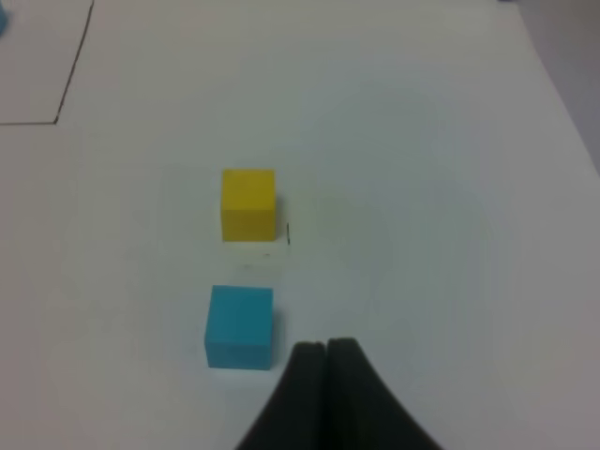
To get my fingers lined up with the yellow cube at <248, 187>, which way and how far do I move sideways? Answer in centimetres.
Roughly 4.0 centimetres to the left for the yellow cube at <248, 187>.
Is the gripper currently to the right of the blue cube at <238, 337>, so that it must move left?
yep
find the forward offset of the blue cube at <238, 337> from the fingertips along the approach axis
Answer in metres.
The blue cube at <238, 337> is 0.196 metres ahead.
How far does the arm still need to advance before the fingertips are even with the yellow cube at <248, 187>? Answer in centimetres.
Close to 30.1 centimetres.
